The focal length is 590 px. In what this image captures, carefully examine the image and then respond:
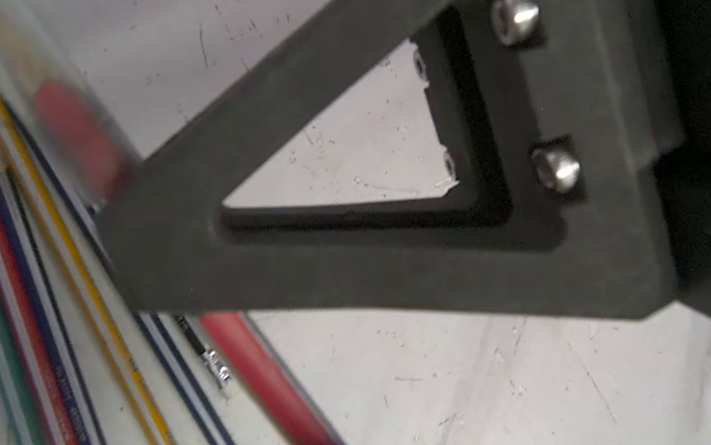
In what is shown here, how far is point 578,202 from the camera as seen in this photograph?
7.9cm

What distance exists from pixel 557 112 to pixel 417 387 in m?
0.204

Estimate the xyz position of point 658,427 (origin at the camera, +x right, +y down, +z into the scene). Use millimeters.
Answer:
(158, 99, 296)

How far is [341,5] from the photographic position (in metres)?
0.076

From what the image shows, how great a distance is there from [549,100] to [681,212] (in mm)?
23

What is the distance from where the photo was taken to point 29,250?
23.0 centimetres

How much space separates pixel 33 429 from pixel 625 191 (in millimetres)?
212

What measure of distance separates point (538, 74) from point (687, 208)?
0.026 meters

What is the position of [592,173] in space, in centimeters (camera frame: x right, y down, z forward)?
(3.3, -0.6, 7.6)

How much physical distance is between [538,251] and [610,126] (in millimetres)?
20

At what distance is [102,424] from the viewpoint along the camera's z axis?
0.228m

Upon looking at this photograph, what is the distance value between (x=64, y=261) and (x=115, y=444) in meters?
0.063

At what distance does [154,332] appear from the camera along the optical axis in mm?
235

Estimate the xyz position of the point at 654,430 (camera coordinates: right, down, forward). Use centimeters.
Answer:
(15.6, 10.0, 29.5)

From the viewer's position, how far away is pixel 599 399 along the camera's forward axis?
11.40 inches

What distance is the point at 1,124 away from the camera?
0.780 feet

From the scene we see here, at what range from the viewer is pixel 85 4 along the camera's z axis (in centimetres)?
26.0

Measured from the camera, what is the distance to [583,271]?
0.266 ft
